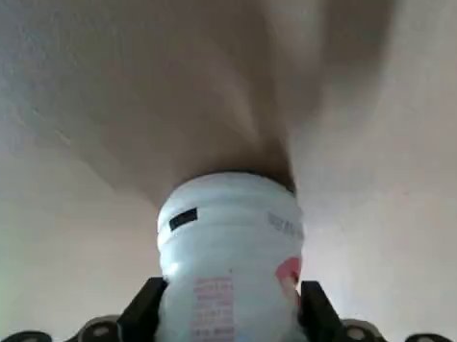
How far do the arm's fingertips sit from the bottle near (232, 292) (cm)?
4.3 centimetres
